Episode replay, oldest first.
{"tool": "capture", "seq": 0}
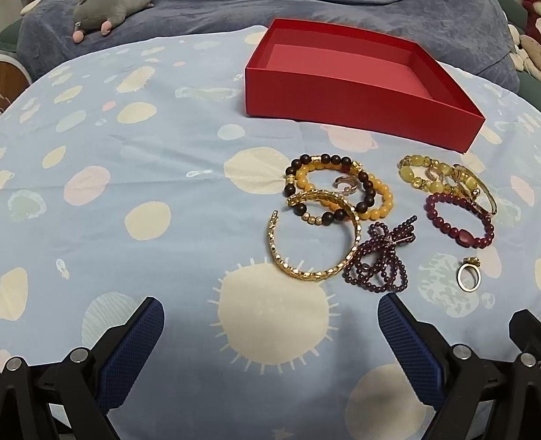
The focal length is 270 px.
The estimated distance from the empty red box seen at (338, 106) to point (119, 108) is 24.3 centimetres.
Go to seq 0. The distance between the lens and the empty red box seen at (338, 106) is 22.7 centimetres.
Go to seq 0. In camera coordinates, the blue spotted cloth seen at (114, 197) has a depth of 18.4 centimetres.
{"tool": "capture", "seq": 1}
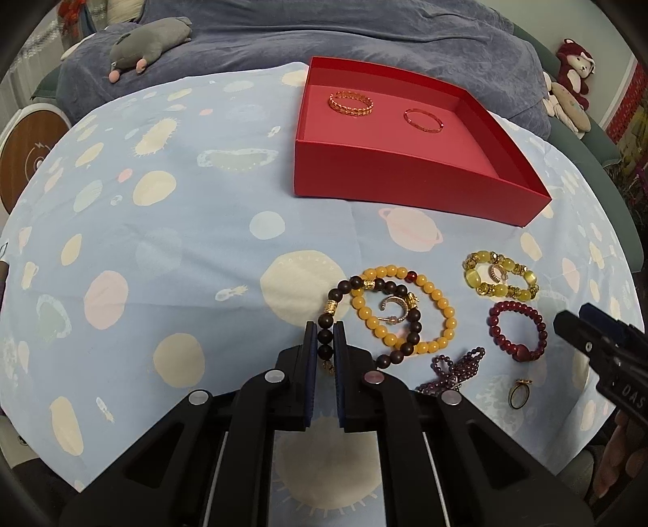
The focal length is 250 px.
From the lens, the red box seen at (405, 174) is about 16.0 centimetres away.
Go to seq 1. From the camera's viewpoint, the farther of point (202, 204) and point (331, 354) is point (202, 204).
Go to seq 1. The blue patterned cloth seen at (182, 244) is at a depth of 15.4 centimetres.
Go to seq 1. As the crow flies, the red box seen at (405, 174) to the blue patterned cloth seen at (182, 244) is 16.2 centimetres.
